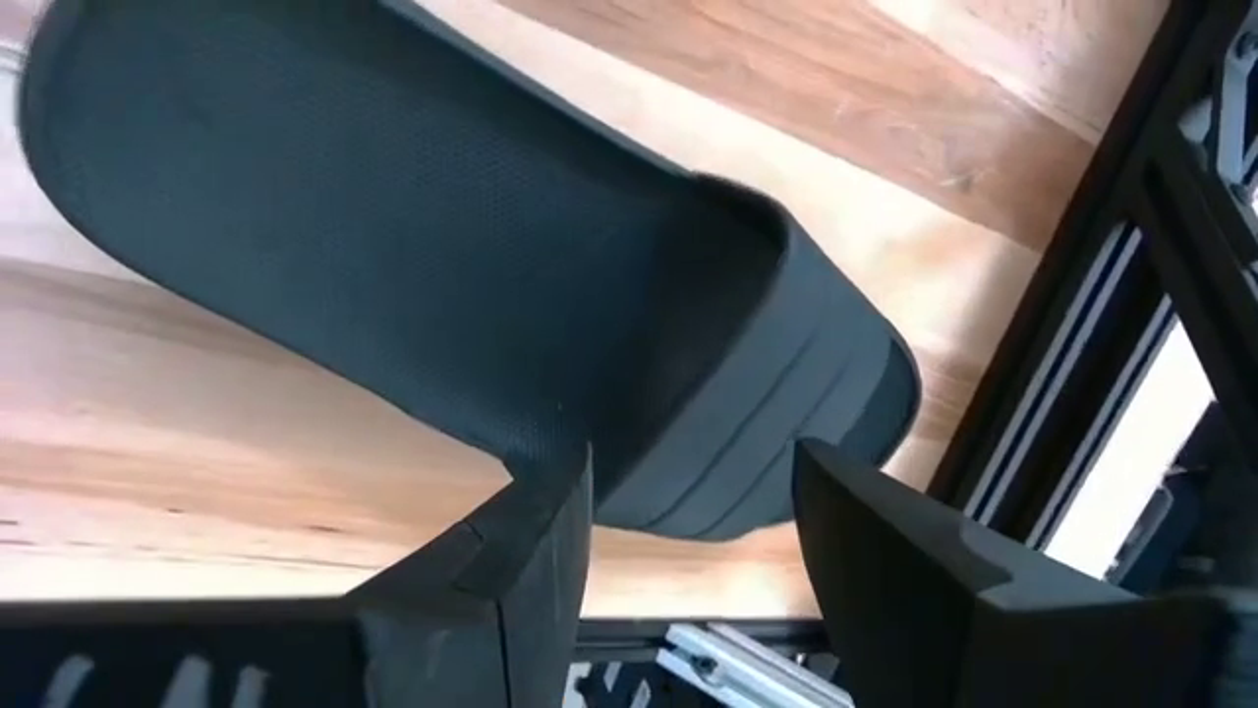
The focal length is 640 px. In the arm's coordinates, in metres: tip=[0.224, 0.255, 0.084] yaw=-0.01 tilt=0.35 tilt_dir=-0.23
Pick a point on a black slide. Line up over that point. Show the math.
Black slide: pixel (571, 295)
Spot straight below the gripper: (578, 301)
Gap right in the picture ≈ -0.002 m
Gap up in the picture ≈ 0.001 m
Picture right, in the arm's axes = (cos(yaw), sin(yaw)) = (cos(-0.01), sin(-0.01)) = (1.000, -0.010)
Picture up, in the arm's axes = (-sin(yaw), cos(yaw)) = (0.010, 1.000)
Move = gap right · picture right + gap up · picture up = -0.002 · (1.000, -0.010) + 0.001 · (0.010, 1.000) = (-0.002, 0.001) m
Goal = tip + move = (0.224, 0.255) + (-0.002, 0.001) = (0.222, 0.256) m
Length of the move = √((-0.002)² + 0.001²) = 0.002 m
Already lined up (within 0.02 m)? 0.002 < 0.02, so yes
